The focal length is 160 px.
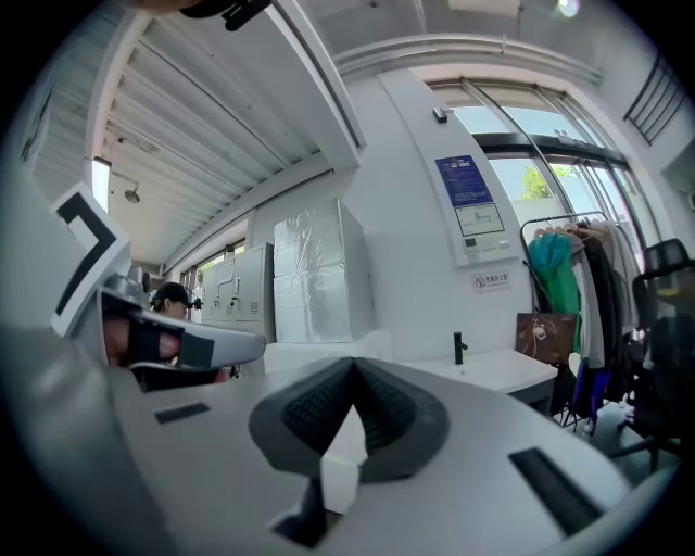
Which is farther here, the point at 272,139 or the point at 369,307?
the point at 272,139

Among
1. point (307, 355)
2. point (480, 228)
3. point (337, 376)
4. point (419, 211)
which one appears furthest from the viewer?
point (419, 211)

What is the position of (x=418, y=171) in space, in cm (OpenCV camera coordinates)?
(53.2, -83.3, 109.4)

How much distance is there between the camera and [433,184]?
1.01 metres

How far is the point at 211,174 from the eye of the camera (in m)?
1.29

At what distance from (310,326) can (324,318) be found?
83 millimetres

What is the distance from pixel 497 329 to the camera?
750mm

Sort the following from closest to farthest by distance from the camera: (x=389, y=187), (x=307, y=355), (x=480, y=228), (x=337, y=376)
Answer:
1. (x=337, y=376)
2. (x=307, y=355)
3. (x=480, y=228)
4. (x=389, y=187)

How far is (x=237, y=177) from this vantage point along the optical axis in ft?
4.80

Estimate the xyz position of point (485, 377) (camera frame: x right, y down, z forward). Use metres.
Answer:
(0.616, 0.453, 0.550)

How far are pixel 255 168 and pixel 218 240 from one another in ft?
4.54

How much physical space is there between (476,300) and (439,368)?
452 millimetres

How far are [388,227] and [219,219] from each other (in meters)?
2.30

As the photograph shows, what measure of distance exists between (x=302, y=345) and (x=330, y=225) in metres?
0.56

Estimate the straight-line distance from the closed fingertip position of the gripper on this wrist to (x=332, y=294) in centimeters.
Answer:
58.4

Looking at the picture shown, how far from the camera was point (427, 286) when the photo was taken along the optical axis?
95.0cm

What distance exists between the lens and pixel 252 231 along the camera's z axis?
5.475 feet

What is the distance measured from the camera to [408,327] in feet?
3.10

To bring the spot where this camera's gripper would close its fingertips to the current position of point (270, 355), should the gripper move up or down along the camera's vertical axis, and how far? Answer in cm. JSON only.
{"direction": "down", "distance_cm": 31.3}

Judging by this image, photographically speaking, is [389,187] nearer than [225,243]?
Yes

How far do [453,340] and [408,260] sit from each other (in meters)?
0.56

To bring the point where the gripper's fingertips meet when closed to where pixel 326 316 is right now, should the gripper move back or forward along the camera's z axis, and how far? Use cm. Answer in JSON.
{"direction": "forward", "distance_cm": 57.6}

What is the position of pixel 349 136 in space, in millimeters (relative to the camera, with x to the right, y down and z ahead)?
(-10, -1180, 1119)

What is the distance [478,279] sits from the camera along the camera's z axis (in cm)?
84.6

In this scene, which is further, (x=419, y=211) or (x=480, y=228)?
(x=419, y=211)

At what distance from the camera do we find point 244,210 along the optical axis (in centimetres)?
175.2

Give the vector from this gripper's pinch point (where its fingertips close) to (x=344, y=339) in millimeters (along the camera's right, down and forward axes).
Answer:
(-15, 195, 530)
